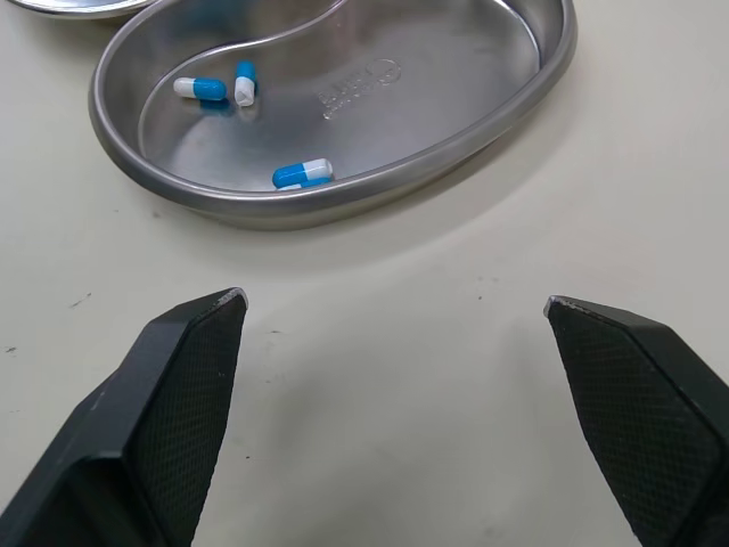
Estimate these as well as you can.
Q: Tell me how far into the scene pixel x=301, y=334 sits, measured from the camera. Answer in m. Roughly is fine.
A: 0.13 m
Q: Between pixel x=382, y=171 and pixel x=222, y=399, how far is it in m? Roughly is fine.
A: 0.08 m
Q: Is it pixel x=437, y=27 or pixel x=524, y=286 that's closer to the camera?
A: Pixel x=524, y=286
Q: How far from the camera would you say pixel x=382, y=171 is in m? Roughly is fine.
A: 0.13 m
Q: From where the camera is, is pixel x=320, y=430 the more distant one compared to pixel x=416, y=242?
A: No
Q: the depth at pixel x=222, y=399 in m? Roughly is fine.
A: 0.09 m
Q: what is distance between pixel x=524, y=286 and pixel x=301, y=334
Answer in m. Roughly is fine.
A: 0.07 m
